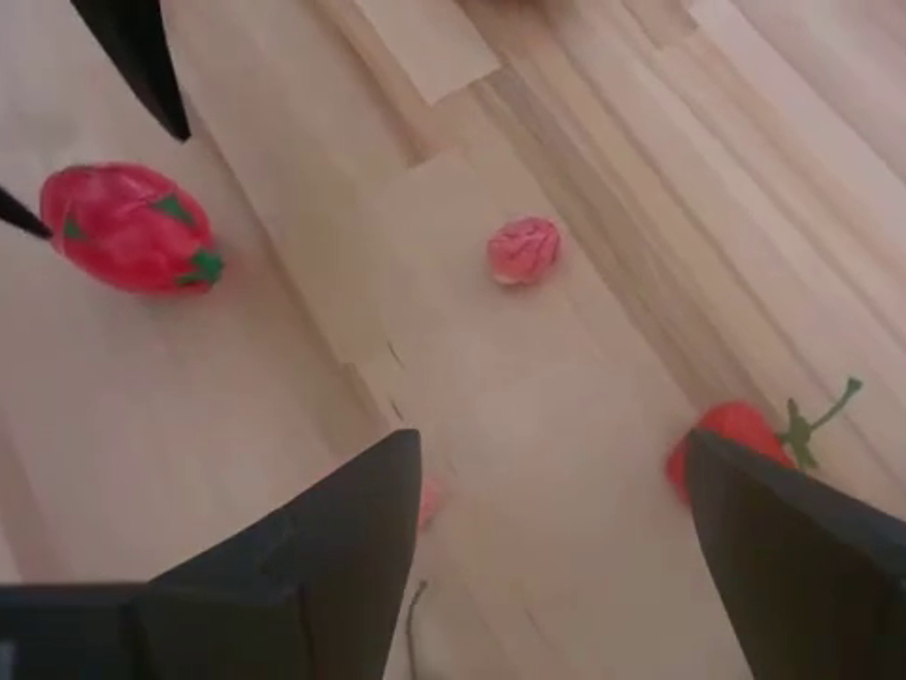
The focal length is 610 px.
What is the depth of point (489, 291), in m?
0.259
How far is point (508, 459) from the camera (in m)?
0.238
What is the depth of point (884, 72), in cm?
29.4
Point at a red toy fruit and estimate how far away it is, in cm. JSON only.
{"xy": [125, 220], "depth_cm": 21.9}
